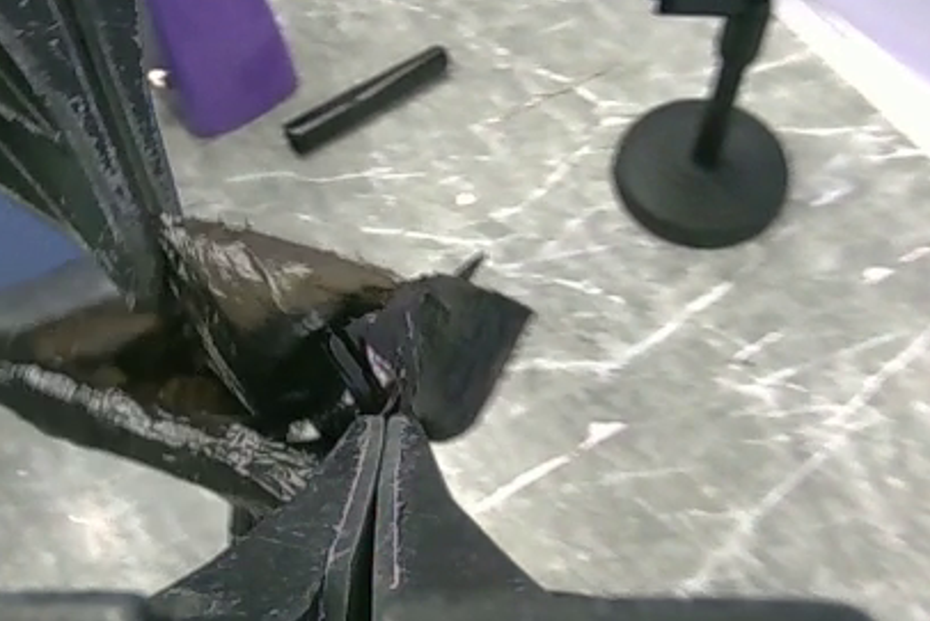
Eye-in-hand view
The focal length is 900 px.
Which way, up or down in the image, would the round black stand seen at (718, 195) have to slide to end up at the trash bag seen at (276, 342)?
=> Down.
Robot gripper fingers open to 20 cm: is the round black stand seen at (718, 195) too wide to fit between them? Answer yes or no.
=> No.
To get the round black stand seen at (718, 195) over to the trash bag seen at (276, 342), would it have to go right or left in the image?
=> Left.
To get the round black stand seen at (718, 195) over to the trash bag seen at (276, 342), would it have to move closer to the camera or farther from the camera?
=> Closer.
